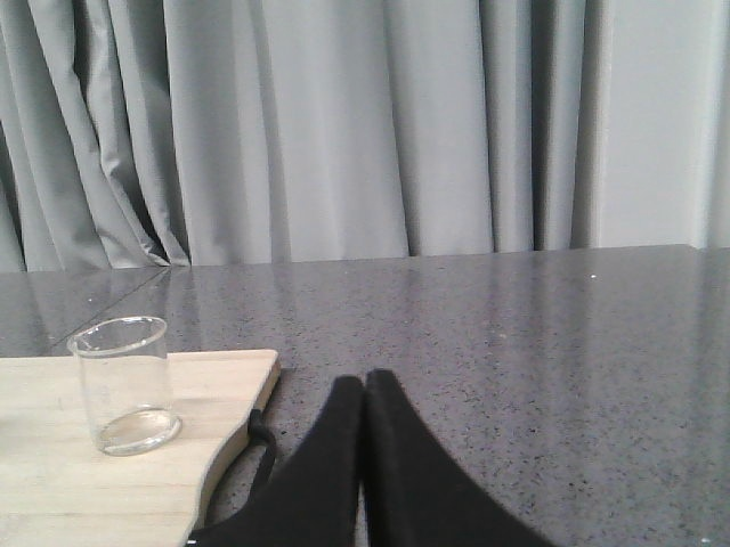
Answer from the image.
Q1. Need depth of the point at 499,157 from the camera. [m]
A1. 0.703

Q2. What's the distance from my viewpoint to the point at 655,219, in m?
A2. 0.718

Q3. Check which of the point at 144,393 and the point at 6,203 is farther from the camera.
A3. point at 6,203

